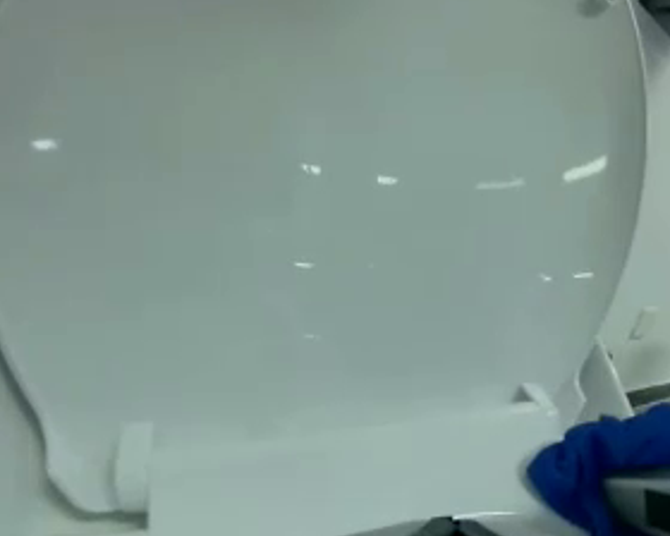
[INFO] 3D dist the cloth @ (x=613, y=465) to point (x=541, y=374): 3.8 in
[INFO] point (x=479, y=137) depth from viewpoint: 7.6 in
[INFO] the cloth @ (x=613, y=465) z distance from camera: 4.9 in
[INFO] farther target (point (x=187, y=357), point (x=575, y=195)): point (x=575, y=195)
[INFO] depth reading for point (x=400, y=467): 6.5 in
